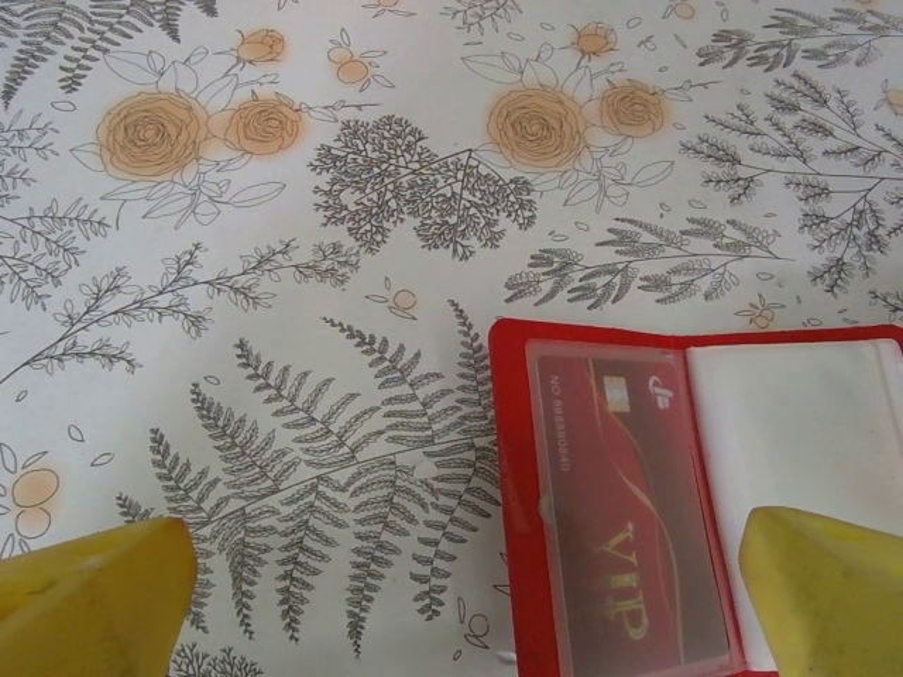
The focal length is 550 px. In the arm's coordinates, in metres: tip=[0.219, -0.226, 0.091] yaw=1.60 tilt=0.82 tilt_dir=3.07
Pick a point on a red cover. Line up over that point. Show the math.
Red cover: pixel (510, 337)
Where the gripper would land: (438, 543)
Gap right in the image ≈ 0.019 m
Gap up in the image ≈ 0.055 m
Image right, in the arm's axes = (cos(yaw), sin(yaw)) = (cos(1.60), sin(1.60)) = (-0.029, 1.000)
Image up, in the arm's axes = (-sin(yaw), cos(yaw)) = (-1.000, -0.029)
Move = gap right * image right + gap up * image up = 0.019 * (-0.029, 1.000) + 0.055 * (-1.000, -0.029) = (-0.056, 0.017) m
New position = tip + move = (0.219, -0.226) + (-0.056, 0.017) = (0.163, -0.209) m
Distance to move = sqrt((-0.056)^2 + 0.017^2) = 0.059 m
Lined up before moving (within 0.02 m)? 0.059 >= 0.02, so no
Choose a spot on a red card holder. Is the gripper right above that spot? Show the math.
Red card holder: pixel (618, 571)
Where the gripper would land: (438, 543)
Gap right in the image ≈ 0.047 m
Gap up in the image ≈ -0.008 m
Image right, in the arm's axes = (cos(yaw), sin(yaw)) = (cos(1.60), sin(1.60)) = (-0.029, 1.000)
Image up, in the arm's axes = (-sin(yaw), cos(yaw)) = (-1.000, -0.029)
Move = gap right * image right + gap up * image up = 0.047 * (-0.029, 1.000) + (-0.008) * (-1.000, -0.029) = (0.007, 0.047) m
New position = tip + move = (0.219, -0.226) + (0.007, 0.047) = (0.226, -0.179) m
Distance to move = sqrt(0.007^2 + 0.047^2) = 0.048 m
Lined up (within 0.02 m)? 0.048 >= 0.02, so no
